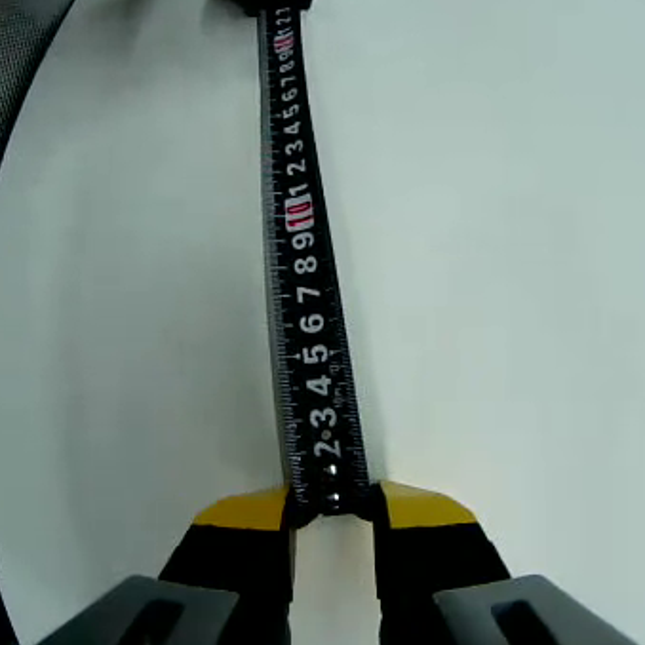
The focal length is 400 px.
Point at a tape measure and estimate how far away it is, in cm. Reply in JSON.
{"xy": [314, 377], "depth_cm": 12.3}
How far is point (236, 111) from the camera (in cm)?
16.7
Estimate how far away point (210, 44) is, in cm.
18.2
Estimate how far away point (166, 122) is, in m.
0.168
